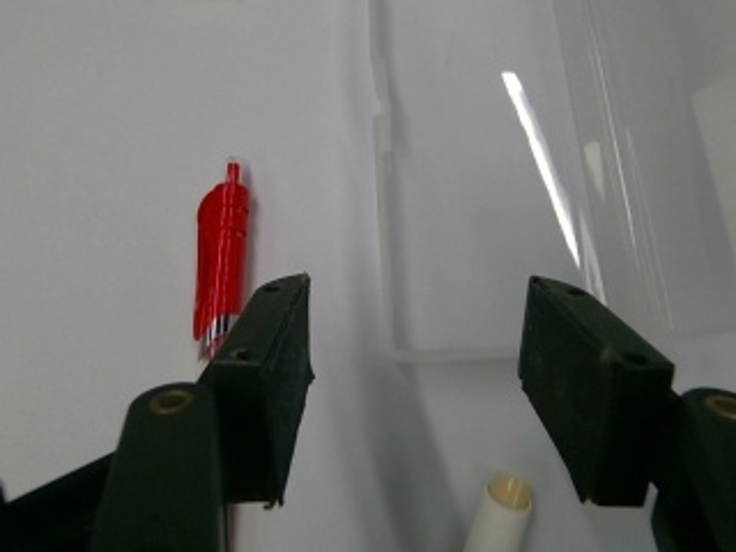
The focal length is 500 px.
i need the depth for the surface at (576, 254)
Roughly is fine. 16 centimeters
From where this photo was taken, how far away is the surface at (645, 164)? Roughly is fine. 16 centimeters
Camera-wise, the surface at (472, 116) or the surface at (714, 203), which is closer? The surface at (714, 203)
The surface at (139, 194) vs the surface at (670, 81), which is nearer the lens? The surface at (670, 81)
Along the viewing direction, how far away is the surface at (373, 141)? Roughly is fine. 17 centimeters
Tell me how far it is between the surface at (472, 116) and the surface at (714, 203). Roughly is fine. 8 centimeters
